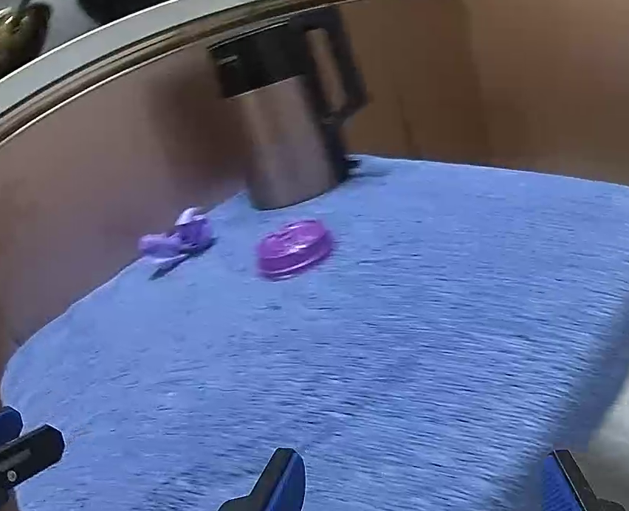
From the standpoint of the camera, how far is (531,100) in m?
1.01

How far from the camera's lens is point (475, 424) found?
0.682ft

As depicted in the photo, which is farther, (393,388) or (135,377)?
(135,377)

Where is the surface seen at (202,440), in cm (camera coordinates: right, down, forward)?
(-7.7, 11.4, 27.2)

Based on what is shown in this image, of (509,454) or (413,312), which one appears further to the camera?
(413,312)

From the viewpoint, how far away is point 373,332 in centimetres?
30.6

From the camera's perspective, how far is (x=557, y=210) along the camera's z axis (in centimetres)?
37.1

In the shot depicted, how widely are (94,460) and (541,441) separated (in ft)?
1.02

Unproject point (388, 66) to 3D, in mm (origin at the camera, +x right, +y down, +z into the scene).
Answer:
(138, -413, 921)

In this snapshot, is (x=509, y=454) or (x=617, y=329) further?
(x=617, y=329)

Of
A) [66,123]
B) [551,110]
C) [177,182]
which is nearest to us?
[66,123]

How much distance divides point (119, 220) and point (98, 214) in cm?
3.5

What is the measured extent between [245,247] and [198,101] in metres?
0.30

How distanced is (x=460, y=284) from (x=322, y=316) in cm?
10.6

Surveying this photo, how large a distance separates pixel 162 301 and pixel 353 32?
656 mm

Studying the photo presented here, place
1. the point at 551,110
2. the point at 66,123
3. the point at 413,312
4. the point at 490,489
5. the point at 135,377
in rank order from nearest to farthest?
the point at 490,489 → the point at 413,312 → the point at 135,377 → the point at 66,123 → the point at 551,110

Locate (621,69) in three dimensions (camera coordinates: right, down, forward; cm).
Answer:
(63.2, -45.2, 78.3)

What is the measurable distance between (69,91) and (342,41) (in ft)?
1.24

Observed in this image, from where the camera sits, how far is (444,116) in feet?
3.46

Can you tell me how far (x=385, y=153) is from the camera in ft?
3.17

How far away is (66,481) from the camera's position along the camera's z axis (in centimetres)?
28.7

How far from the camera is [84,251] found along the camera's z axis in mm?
606

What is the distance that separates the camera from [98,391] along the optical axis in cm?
37.6
